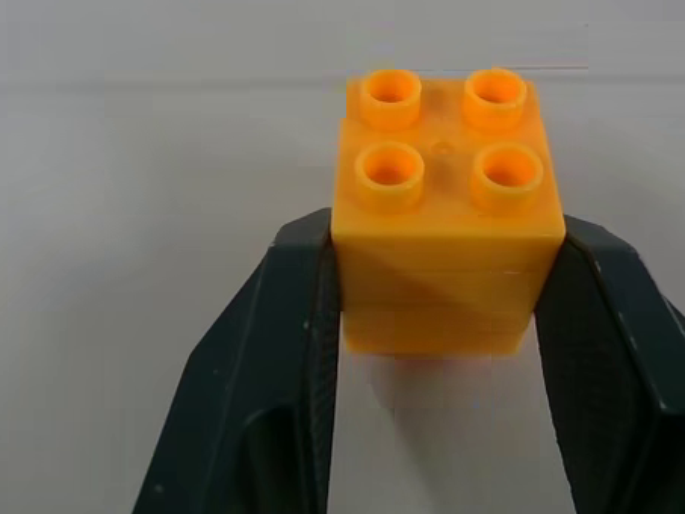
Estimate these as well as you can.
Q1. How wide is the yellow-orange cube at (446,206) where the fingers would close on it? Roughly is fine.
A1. 3 cm.

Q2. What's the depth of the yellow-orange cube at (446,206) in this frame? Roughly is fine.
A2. 8 cm.

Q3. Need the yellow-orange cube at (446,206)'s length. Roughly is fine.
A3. 5 cm.

